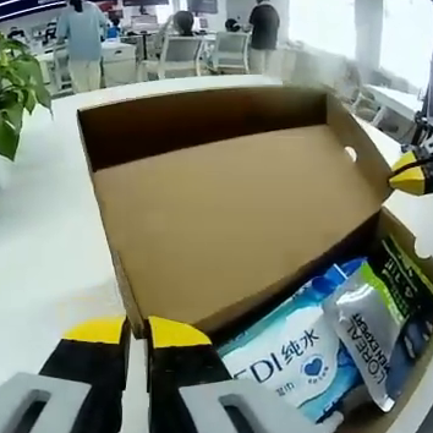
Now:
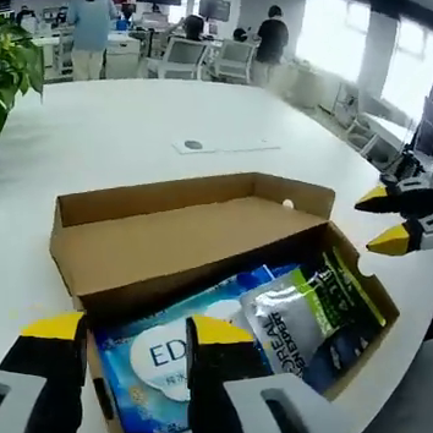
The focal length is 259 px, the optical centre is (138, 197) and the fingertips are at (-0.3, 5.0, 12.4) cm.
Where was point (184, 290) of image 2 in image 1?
[261, 308]
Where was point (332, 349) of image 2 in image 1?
[405, 339]
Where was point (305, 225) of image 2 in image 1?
[362, 215]
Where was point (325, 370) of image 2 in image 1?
[403, 361]
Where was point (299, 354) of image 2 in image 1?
[381, 352]
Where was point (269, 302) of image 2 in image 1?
[348, 304]
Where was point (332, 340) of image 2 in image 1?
[404, 330]
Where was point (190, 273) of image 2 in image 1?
[269, 290]
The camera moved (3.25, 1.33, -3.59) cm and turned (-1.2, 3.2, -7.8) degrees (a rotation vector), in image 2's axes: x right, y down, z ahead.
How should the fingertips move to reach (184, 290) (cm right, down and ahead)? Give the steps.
Match in image 1: (261, 308)
Lens distortion: too large to triangulate
Estimated depth ≈ 20.8 cm
Right of the camera ≈ 3.9 cm
Down from the camera ≈ 7.9 cm
Offset = (right, down, depth) − fingertips = (3.9, 7.9, 20.8) − (-0.3, 5.0, 12.4) = (4.2, 2.9, 8.4) cm
Would closing now pinch that exact spot? no
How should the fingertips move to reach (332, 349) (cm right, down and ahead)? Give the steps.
Match in image 1: (405, 339)
Lens distortion: too large to triangulate
Estimated depth ≈ 14.7 cm
Right of the camera ≈ 16.8 cm
Down from the camera ≈ 13.2 cm
Offset = (right, down, depth) − fingertips = (16.8, 13.2, 14.7) − (-0.3, 5.0, 12.4) = (17.1, 8.2, 2.3) cm
Would closing now pinch that exact spot? no
